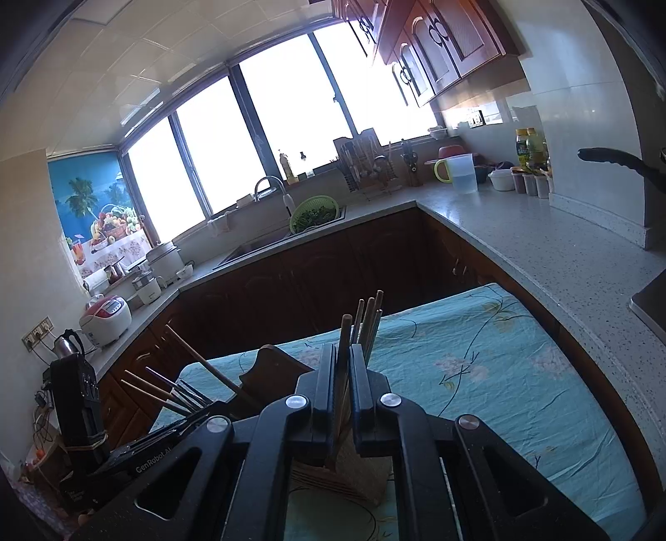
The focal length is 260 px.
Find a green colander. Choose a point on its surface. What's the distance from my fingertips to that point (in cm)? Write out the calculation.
Where the fingertips would meet: at (340, 355), depth ≈ 12.9 cm
Green colander: at (314, 212), depth ≈ 136.4 cm
Ahead = object depth - fingertip depth = 136.4 - 12.9 = 123.5 cm
Right of the fingertips ≈ -12.9 cm
Down from the fingertips ≈ -43.0 cm
Straight-line distance = sqrt(ahead^2 + right^2 + down^2) = sqrt(123.5^2 + (-12.9)^2 + (-43.0)^2) = 131.4 cm
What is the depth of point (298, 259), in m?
1.18
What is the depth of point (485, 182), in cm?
95.3
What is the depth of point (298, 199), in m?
1.55
